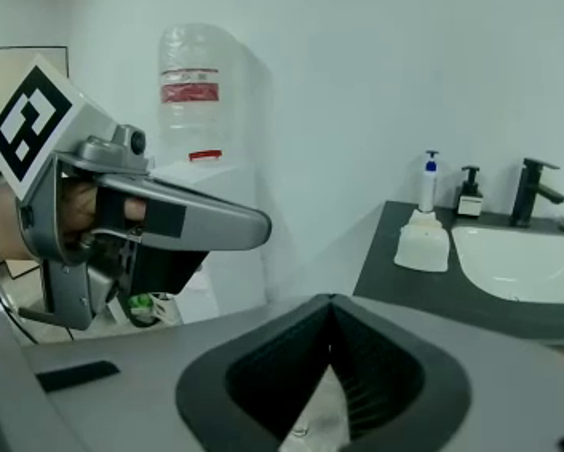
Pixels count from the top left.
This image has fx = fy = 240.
The camera is separated from the white basin at pixel (544, 264) by 41.4 cm.
The camera is separated from the spot at (529, 197) by 42.2 cm.
Taking depth into account, the dark vanity counter at pixel (520, 305) and the spot at (254, 82) are 93.2 cm apart.
In this image, the depth of the dark vanity counter at pixel (520, 305) is roughly 26.0 cm.
The difference in camera distance, the spot at (472, 77) minus the spot at (120, 179), is 30.3 cm.
